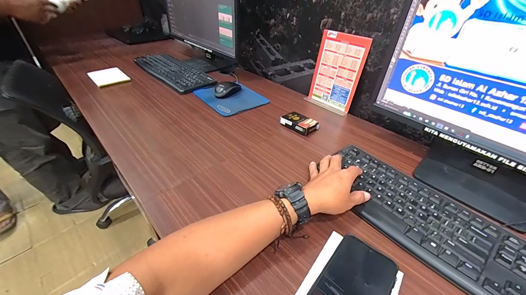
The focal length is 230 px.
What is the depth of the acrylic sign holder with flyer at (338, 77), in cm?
69.6
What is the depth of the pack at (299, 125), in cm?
63.2
